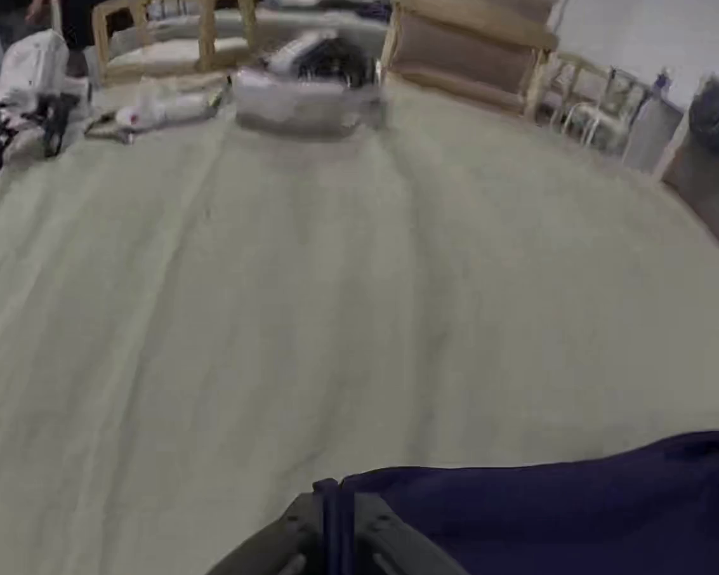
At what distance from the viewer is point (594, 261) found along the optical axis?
350 mm

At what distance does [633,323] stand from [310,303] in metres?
0.31

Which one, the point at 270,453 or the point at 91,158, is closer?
the point at 270,453

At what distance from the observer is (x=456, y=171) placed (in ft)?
1.35

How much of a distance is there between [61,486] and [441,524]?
0.19 m

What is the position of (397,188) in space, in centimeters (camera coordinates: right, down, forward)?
(3.8, -10.0, 35.4)

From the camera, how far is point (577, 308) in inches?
11.22

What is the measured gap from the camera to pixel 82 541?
4.20 inches

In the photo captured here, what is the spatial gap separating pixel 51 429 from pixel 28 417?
0.86 inches

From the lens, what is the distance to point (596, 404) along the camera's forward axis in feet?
0.71

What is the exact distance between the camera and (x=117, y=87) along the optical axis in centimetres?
60.3

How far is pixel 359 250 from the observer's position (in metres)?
0.28

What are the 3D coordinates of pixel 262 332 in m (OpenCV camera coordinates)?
(-0.058, 0.026, 0.210)

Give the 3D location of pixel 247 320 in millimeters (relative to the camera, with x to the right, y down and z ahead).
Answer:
(-69, 19, 214)

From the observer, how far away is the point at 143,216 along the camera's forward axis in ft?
0.90

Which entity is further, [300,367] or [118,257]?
[118,257]

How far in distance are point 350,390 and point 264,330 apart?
0.06 metres

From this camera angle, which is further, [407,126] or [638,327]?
[407,126]

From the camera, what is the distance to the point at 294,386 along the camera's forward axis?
0.19m

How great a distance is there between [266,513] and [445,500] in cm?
8.4

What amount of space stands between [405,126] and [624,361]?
0.41 metres

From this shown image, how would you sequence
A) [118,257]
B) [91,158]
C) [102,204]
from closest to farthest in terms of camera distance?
[118,257] → [102,204] → [91,158]

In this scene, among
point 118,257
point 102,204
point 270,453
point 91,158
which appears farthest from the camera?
point 91,158
